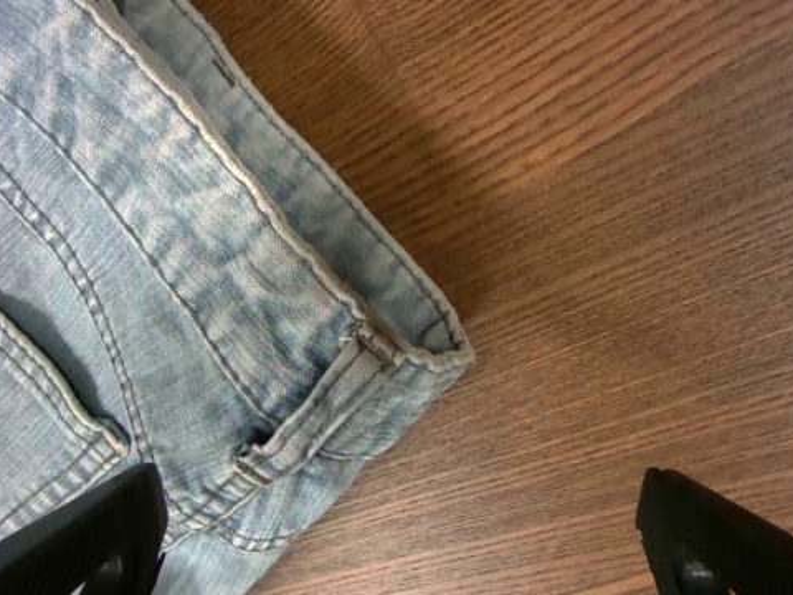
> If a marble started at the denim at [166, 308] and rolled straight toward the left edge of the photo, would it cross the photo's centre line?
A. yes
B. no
B. no
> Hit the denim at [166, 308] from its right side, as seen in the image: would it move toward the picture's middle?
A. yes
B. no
B. no
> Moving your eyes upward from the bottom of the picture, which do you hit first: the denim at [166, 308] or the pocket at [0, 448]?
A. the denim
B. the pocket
B. the pocket
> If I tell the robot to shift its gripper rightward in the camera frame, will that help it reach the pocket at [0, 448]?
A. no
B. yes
A. no
